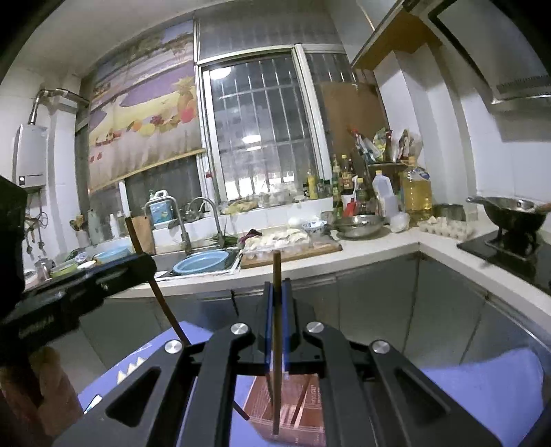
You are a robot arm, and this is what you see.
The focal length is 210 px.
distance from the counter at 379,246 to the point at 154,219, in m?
1.270 m.

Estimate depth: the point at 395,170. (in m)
1.002 m.

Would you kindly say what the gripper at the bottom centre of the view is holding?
It is holding a thin wooden stick that looks like a chopstick.

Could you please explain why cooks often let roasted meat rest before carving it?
Resting helps the meat keep more of its juices when it is cut.

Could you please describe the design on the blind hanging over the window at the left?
It has a printed picture that looks like fruit in warm yellow and red tones.

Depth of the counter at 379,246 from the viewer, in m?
0.752 m.

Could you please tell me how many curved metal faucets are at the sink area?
Two faucets.

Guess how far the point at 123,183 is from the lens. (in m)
1.206 m.

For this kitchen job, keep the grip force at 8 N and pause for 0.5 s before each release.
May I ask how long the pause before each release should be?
0.5 s

